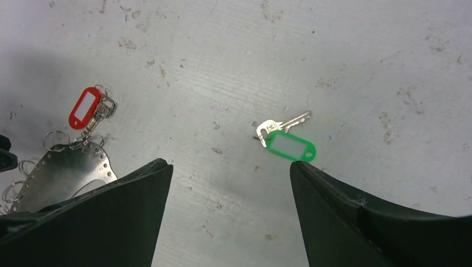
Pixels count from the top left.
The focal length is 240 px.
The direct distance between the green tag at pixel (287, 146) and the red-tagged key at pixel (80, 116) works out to 22 centimeters.
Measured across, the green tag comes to 2 centimeters.
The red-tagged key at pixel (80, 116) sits 25 centimeters from the camera.
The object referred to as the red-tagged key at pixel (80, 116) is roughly 5 centimeters long.
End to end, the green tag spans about 5 centimeters.
